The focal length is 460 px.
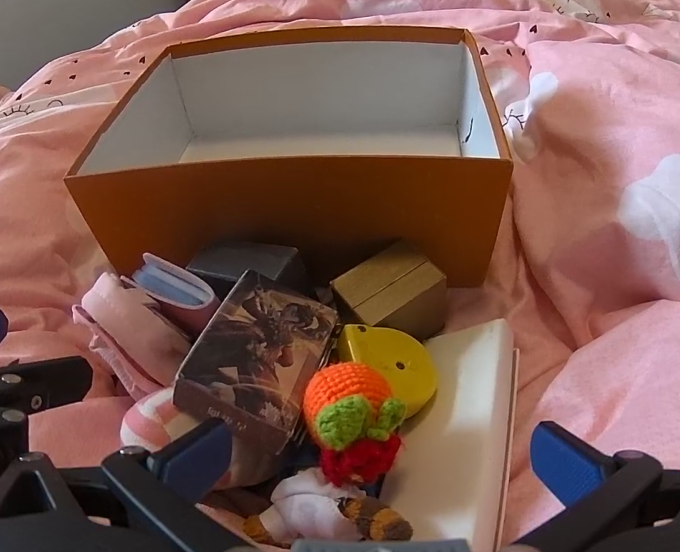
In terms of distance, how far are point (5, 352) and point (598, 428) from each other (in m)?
0.358

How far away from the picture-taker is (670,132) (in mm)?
278

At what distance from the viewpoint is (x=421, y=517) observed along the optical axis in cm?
19.2

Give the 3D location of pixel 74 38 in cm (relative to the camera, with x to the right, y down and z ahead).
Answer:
(-99.4, -88.6, 135.8)

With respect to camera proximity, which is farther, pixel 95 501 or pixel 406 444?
pixel 406 444

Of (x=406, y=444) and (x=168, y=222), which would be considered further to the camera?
(x=168, y=222)

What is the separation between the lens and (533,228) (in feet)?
1.082

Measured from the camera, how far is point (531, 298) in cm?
30.9

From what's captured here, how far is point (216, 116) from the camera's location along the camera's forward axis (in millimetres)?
480

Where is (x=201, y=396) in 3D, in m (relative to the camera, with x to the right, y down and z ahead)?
(-0.062, 0.052, 0.196)

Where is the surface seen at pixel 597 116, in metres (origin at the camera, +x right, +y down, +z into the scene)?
(0.221, -0.146, 0.348)

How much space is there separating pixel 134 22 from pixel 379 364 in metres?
2.005

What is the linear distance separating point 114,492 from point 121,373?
204 mm

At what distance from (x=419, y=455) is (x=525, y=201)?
0.237 m

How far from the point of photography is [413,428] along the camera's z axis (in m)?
0.239

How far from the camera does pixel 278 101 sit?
46.4 cm

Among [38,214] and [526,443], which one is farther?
[38,214]

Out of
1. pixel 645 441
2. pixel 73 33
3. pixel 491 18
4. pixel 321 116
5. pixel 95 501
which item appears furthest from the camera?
pixel 73 33

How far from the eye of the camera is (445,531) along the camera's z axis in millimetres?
181

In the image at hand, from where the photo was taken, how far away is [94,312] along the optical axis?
0.749 feet

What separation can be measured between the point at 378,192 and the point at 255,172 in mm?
75

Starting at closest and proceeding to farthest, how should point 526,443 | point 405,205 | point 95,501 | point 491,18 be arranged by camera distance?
point 95,501 → point 526,443 → point 405,205 → point 491,18

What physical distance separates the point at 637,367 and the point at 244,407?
0.683ft
